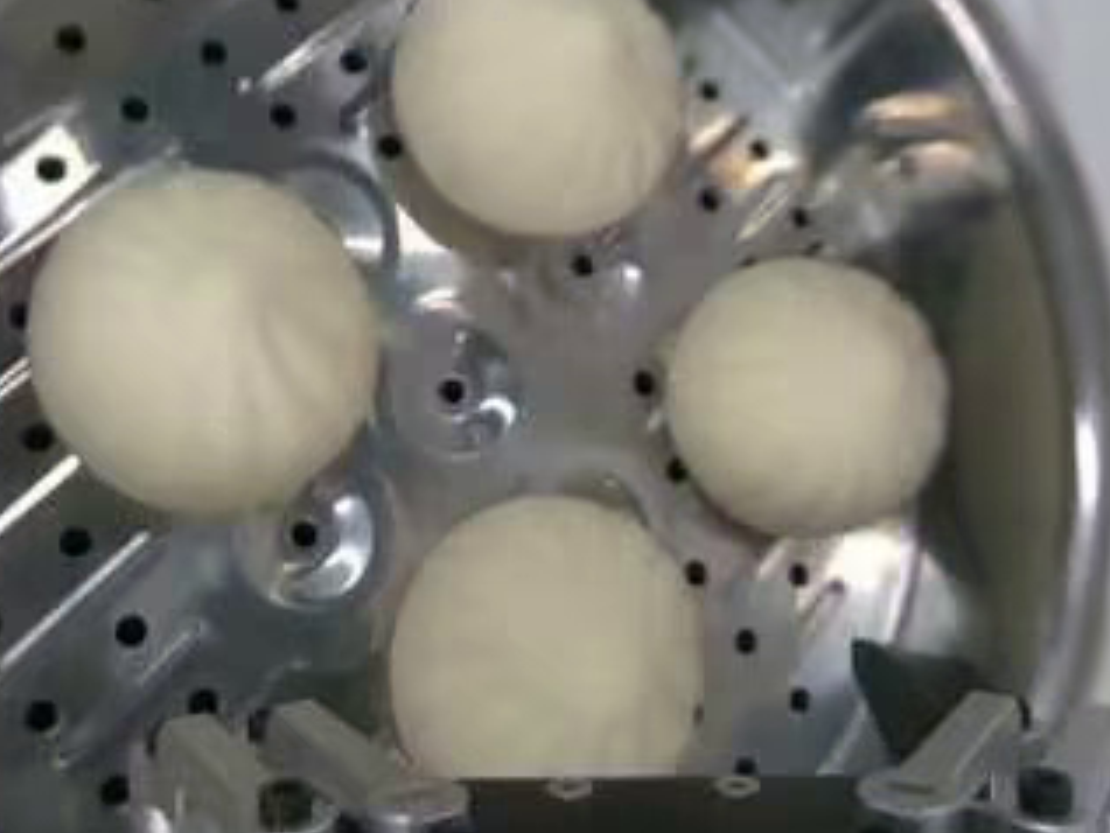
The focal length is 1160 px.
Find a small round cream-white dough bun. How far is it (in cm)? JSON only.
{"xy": [537, 68], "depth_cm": 27.4}
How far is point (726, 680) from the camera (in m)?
0.30
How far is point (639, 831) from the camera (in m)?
0.16
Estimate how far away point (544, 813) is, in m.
0.16
